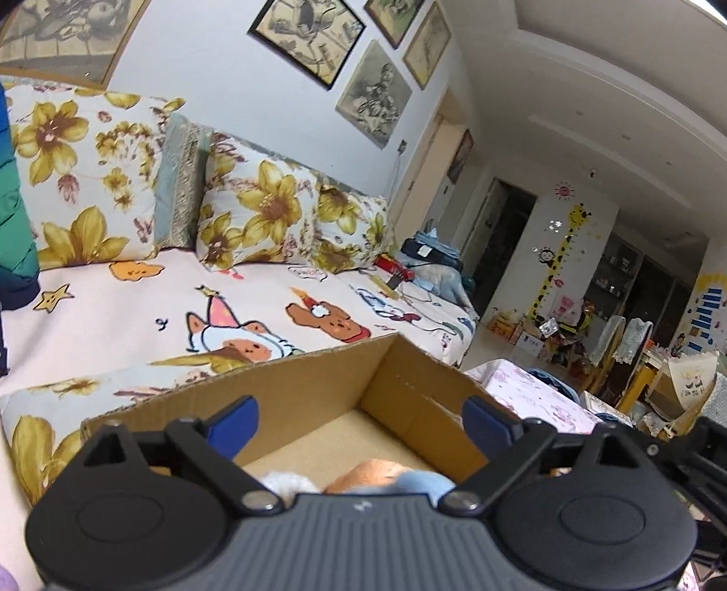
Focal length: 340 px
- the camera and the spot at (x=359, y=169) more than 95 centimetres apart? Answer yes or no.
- yes
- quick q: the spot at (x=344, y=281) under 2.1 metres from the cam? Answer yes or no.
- yes
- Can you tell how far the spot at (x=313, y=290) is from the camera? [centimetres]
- I'd say 105.4 centimetres.
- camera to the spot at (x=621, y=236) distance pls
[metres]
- It's 3.575 metres away.
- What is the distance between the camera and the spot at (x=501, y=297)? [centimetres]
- Looks like 391.6 centimetres.
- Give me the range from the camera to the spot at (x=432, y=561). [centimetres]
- Close to 4.2 centimetres.
